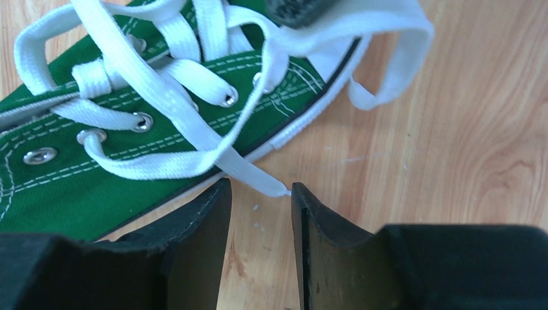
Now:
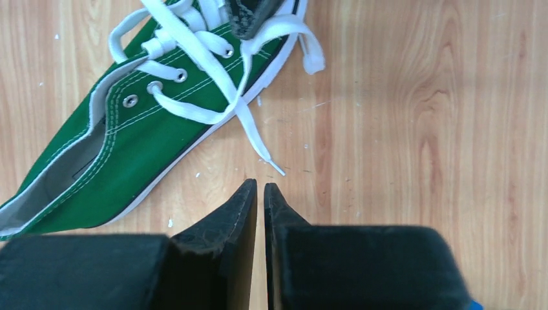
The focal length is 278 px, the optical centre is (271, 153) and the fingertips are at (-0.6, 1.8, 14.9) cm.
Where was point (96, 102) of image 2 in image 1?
out of view
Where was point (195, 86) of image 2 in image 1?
[165, 139]
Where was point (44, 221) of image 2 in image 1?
out of view
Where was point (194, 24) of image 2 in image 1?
[178, 47]
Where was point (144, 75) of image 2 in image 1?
[67, 123]
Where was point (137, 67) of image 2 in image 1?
[56, 109]
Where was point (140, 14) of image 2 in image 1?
[74, 15]
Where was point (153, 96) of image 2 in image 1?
[85, 150]
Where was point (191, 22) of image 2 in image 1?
[172, 42]
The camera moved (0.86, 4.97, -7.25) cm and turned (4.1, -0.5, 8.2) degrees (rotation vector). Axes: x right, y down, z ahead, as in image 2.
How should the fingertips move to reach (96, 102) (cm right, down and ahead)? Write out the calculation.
In image 1: out of view, so can't triangulate
Estimated depth: about 15.2 cm
Right of the camera = (x - centre x) * depth / focal length = (96 - 271) * 15.2 / 278 = -9.6 cm
Down from the camera = (y - centre y) * depth / focal length = (102 - 153) * 15.2 / 278 = -2.8 cm
Offset = (right, down, depth) - fingertips = (-9.6, -2.8, 15.2) - (-0.6, 1.8, 14.9) = (-9.0, -4.6, 0.3) cm
Between the fingers? no
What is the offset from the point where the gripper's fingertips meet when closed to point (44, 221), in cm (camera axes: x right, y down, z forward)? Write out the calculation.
In image 1: out of view, so can't triangulate
Estimated depth: about 16.3 cm
Right of the camera = (x - centre x) * depth / focal length = (44 - 271) * 16.3 / 278 = -13.3 cm
Down from the camera = (y - centre y) * depth / focal length = (221 - 153) * 16.3 / 278 = 4.0 cm
Offset = (right, down, depth) - fingertips = (-13.3, 4.0, 16.3) - (-0.6, 1.8, 14.9) = (-12.7, 2.2, 1.4) cm
Between the fingers? no
